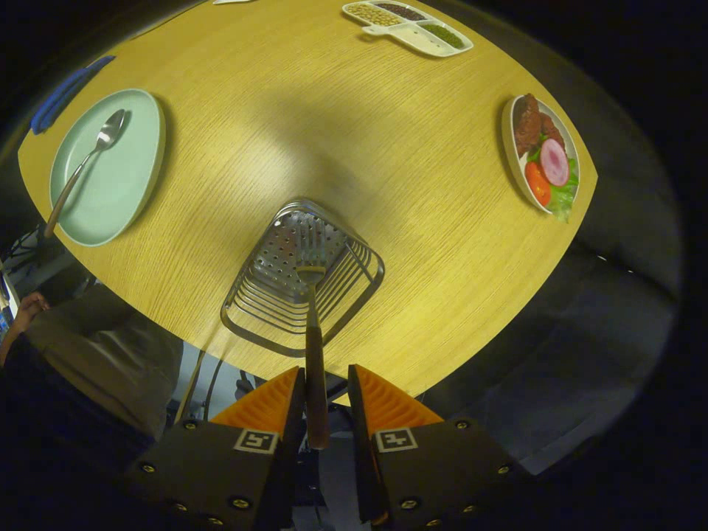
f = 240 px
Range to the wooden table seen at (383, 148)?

approx. 8 in

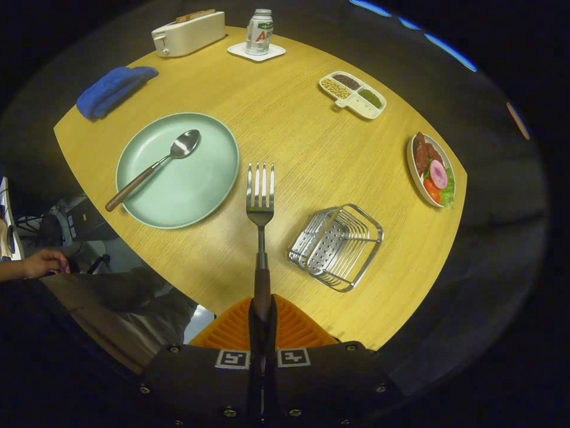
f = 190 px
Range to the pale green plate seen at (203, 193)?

approx. 11 in

